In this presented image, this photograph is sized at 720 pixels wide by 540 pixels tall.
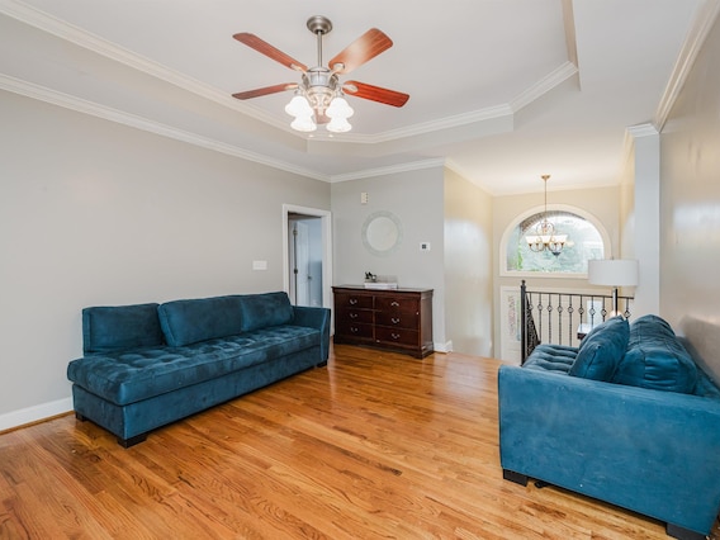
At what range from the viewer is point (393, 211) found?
196 inches

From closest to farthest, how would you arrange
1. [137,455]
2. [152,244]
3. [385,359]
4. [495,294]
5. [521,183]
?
[137,455], [152,244], [385,359], [521,183], [495,294]

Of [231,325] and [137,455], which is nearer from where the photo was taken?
[137,455]

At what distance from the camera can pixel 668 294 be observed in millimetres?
2832

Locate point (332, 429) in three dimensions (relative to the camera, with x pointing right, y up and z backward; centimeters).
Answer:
(-20, -118, -256)

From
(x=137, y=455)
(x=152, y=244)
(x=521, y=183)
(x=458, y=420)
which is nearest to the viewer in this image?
(x=137, y=455)

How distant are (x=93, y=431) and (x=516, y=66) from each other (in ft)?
14.2

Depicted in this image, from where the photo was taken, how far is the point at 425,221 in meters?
4.72

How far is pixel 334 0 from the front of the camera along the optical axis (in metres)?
2.11

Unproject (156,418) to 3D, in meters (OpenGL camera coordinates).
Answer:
(-1.44, -1.05, -2.45)

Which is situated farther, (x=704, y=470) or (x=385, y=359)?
(x=385, y=359)

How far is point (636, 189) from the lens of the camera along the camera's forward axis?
3273mm

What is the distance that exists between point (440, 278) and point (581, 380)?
2.96m

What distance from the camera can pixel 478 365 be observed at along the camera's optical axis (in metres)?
3.98

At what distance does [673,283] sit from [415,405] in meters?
2.24

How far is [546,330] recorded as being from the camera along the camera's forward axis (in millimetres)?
6877

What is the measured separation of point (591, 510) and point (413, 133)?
375cm

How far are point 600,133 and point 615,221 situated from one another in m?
3.04

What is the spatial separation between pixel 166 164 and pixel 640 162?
466 cm

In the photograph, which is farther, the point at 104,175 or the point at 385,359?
the point at 385,359

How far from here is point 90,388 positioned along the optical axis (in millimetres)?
2466

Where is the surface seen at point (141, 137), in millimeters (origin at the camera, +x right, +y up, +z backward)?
(-2097, 1271, -3324)

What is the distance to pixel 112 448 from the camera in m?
2.33
